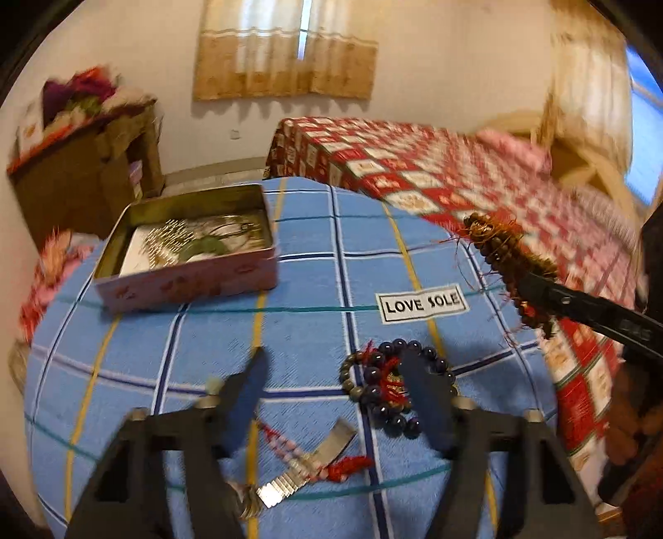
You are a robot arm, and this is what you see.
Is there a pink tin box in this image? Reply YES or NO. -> YES
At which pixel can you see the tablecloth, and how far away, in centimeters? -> (315, 290), 24.8 cm
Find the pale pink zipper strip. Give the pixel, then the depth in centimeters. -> Not in frame
